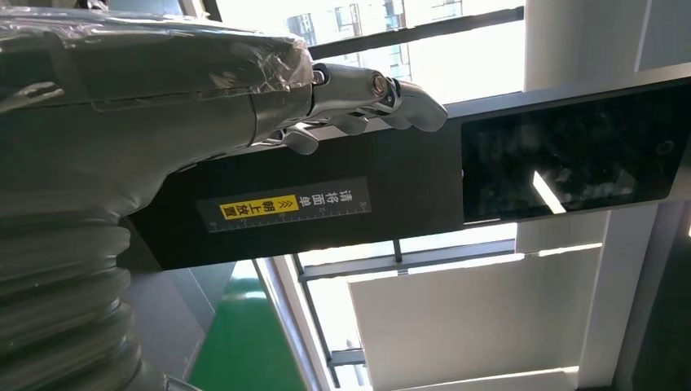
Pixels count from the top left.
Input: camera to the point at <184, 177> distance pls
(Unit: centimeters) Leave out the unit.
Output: 43.0
